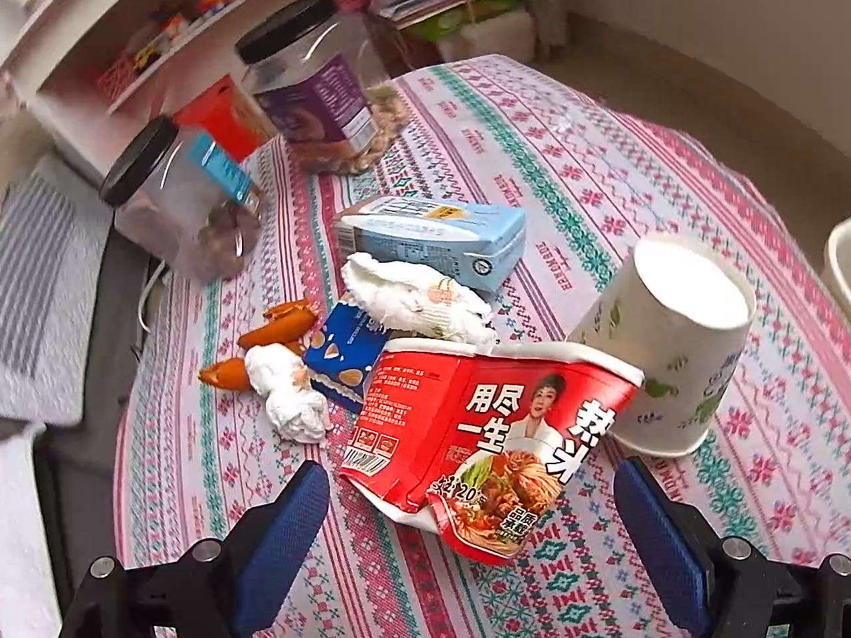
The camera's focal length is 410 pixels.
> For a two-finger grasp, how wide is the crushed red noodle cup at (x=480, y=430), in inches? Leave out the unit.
3.3
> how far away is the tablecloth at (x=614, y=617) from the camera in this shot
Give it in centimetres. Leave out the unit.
16.1
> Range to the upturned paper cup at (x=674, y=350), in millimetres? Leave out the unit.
130
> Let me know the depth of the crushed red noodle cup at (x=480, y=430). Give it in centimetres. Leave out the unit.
16.8
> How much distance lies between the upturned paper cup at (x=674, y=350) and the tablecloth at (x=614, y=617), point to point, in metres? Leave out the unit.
0.132
